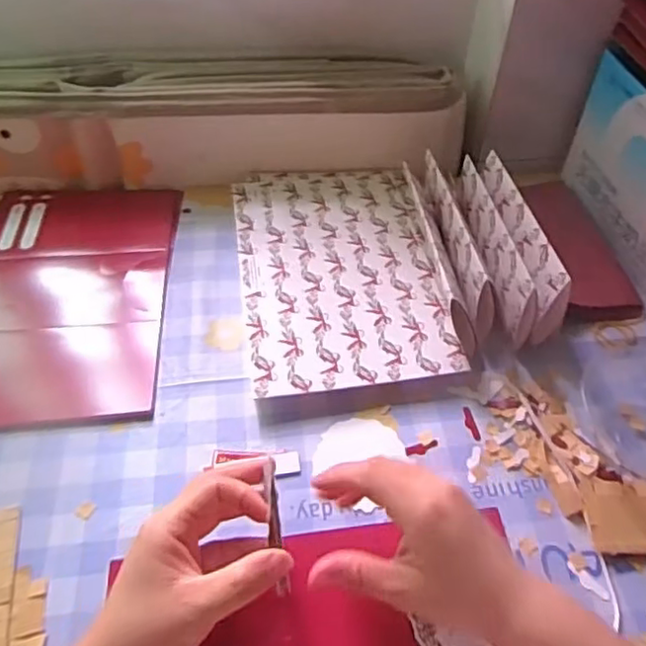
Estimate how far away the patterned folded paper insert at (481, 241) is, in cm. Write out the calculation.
Opposite edges: (466, 156), (526, 347)
Actual size ≈ 18.3 cm
Apparent size = √((526 − 466)² + (347 − 156)²) = 200 px
Focal length ≈ 620 px
Distance = focal length × actual size / apparent size = 620 × 18.3 / 200 = 56.7 cm
